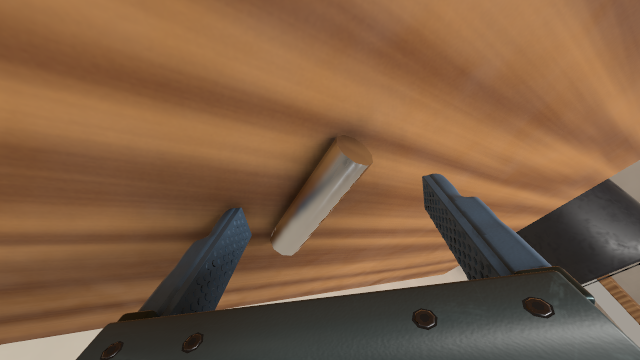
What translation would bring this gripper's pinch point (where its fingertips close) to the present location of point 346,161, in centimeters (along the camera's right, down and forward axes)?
(0.6, -2.4, -2.6)

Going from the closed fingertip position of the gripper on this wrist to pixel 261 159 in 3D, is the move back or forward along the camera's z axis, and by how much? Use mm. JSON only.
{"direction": "back", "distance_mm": 18}

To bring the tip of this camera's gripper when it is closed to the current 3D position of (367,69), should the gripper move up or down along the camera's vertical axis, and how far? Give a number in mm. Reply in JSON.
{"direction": "up", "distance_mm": 62}

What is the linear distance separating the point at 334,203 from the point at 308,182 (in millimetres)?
18

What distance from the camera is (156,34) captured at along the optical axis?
0.08 metres

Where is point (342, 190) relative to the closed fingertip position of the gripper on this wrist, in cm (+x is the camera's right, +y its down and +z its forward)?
(0.5, -1.0, -1.4)

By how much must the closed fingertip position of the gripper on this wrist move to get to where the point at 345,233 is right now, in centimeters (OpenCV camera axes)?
(1.6, 3.1, 8.2)

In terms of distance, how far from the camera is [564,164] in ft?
0.90

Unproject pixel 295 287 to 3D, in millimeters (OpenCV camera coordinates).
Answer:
(-28, 123, 305)

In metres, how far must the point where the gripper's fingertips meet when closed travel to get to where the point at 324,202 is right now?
0.01

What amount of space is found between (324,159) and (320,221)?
0.04 meters

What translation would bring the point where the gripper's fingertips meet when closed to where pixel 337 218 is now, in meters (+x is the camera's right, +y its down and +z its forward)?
(0.007, 0.014, 0.056)

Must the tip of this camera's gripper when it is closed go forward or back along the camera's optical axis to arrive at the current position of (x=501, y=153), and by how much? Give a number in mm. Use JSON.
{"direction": "forward", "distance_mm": 59}

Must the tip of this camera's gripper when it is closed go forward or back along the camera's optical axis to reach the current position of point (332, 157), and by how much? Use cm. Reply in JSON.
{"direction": "back", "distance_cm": 2.1}

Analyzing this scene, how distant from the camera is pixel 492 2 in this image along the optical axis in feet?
0.35

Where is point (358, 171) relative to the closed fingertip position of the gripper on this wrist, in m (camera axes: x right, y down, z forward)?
(0.012, -0.020, -0.022)

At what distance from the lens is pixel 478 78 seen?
5.43 inches

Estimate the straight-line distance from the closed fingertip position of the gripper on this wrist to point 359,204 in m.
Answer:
0.06

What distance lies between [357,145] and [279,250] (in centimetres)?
8.7

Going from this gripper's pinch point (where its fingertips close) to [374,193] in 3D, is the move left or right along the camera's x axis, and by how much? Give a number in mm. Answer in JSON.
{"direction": "right", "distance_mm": 34}
